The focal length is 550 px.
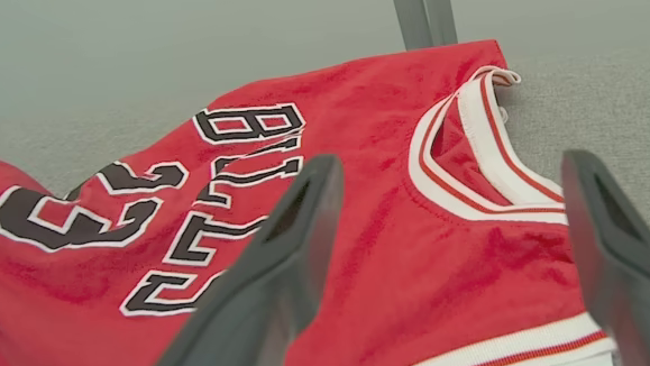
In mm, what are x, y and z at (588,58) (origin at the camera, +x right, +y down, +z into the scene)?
(193, -90, 375)

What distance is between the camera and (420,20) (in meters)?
0.714

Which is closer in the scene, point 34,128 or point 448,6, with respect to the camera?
point 34,128

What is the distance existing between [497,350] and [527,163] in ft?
0.389

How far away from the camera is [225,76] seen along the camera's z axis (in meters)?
0.874

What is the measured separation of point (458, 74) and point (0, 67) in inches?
36.08

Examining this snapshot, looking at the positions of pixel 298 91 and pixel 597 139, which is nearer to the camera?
pixel 597 139

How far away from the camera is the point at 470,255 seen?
242 mm

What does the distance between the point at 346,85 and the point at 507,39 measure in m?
0.405

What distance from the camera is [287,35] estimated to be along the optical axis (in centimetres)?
79.4

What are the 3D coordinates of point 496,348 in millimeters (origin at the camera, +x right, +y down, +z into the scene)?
(65, 63, 210)

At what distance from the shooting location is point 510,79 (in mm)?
341

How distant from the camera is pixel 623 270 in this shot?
75 mm

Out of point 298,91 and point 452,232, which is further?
point 298,91

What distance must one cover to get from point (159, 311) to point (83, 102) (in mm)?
816

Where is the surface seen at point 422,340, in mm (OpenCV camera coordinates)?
(39, 63, 225)

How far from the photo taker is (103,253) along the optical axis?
0.297m

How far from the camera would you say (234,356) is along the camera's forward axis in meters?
0.076

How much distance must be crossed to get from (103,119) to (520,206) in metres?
0.393

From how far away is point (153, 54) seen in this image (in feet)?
2.929

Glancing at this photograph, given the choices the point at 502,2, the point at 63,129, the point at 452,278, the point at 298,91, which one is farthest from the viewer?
the point at 502,2

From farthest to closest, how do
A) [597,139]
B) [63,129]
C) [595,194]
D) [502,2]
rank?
[502,2], [63,129], [597,139], [595,194]

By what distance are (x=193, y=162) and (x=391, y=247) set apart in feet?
0.495
